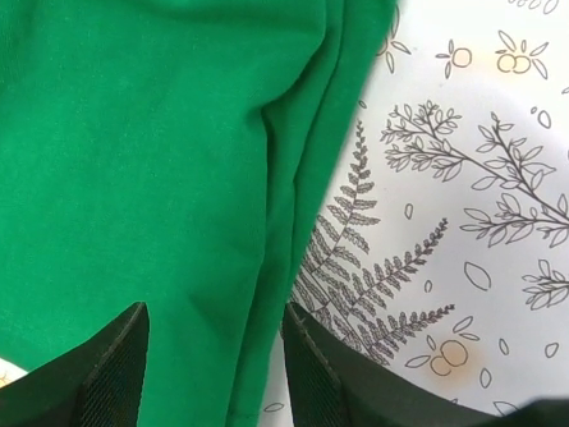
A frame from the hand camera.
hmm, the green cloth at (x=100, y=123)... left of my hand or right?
left
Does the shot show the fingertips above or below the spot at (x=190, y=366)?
above
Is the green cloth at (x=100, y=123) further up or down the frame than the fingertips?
up
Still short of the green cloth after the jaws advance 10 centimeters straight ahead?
no
